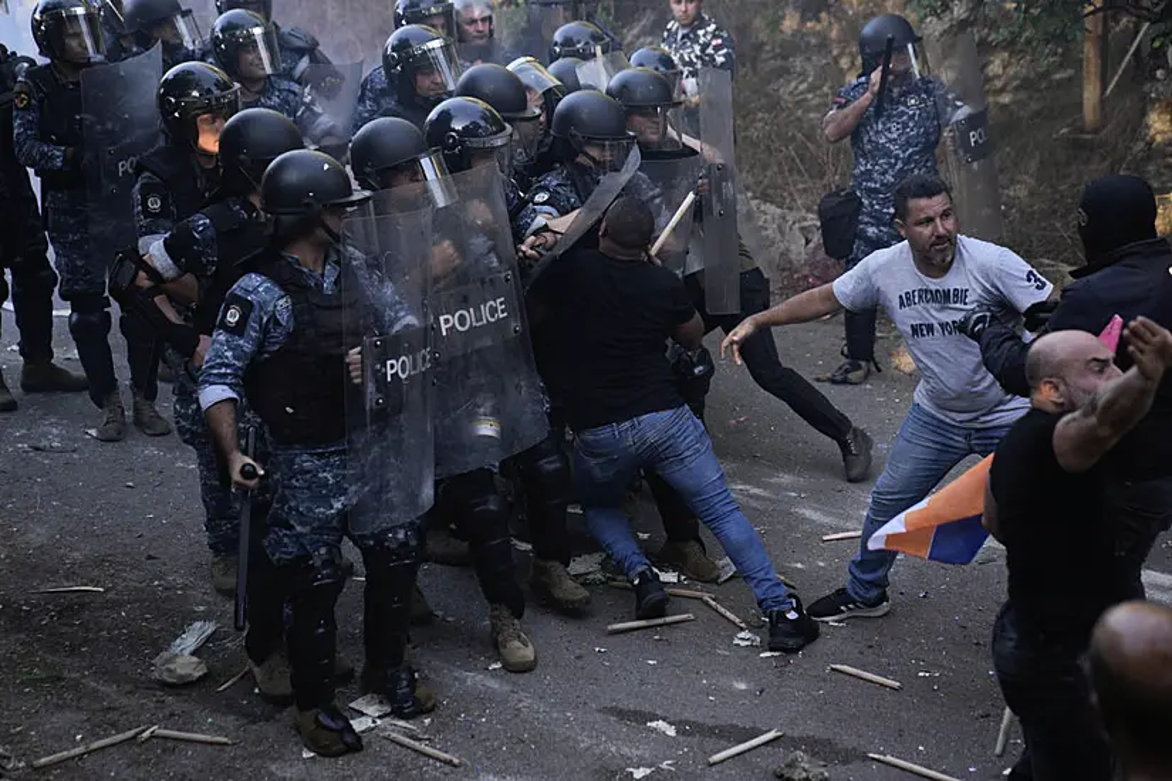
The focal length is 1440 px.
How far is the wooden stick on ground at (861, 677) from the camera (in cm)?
517.2
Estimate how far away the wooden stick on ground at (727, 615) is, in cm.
577.0
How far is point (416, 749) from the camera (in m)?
4.678
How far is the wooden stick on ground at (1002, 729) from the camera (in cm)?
461.7
